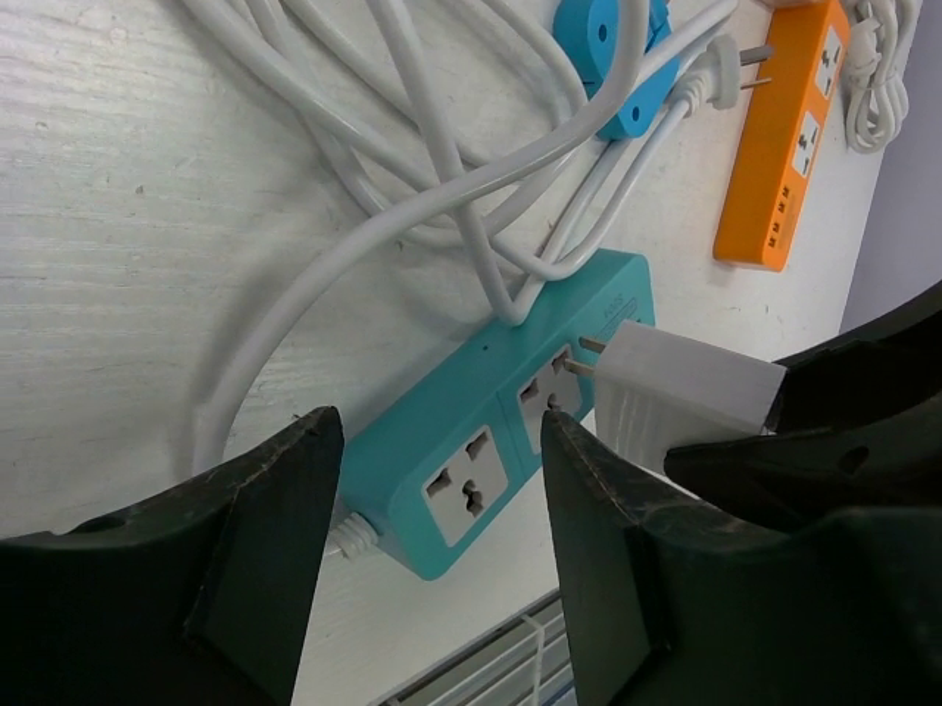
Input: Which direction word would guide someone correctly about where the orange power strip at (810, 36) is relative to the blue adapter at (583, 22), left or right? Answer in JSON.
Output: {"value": "right"}
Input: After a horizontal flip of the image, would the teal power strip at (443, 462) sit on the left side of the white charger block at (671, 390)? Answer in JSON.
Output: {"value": "no"}
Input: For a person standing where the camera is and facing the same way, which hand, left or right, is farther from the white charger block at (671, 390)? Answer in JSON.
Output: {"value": "left"}
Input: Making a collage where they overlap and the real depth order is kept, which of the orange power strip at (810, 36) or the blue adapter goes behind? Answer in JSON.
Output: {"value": "the orange power strip"}
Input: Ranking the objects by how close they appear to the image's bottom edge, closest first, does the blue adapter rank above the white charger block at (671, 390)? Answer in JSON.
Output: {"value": "no"}
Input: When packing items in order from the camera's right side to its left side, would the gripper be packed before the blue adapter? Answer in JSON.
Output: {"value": "no"}
